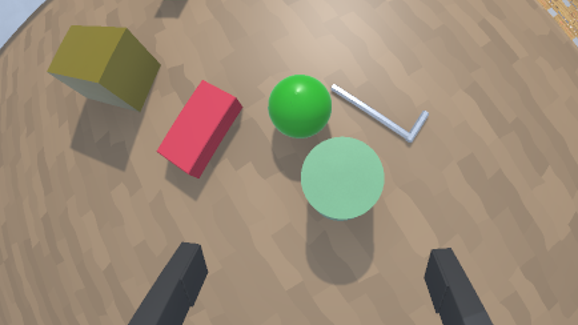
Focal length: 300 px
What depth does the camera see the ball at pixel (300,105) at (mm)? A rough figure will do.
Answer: 166 millimetres.
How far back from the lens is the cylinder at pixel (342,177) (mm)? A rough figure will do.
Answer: 148 millimetres.
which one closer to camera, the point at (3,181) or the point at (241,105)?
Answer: The point at (241,105).
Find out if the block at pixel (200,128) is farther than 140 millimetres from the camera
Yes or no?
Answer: Yes.
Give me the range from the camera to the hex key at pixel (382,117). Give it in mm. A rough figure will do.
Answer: 193 millimetres.
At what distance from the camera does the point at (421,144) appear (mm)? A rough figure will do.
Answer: 190 millimetres.
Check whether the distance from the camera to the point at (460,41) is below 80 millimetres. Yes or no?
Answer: No.
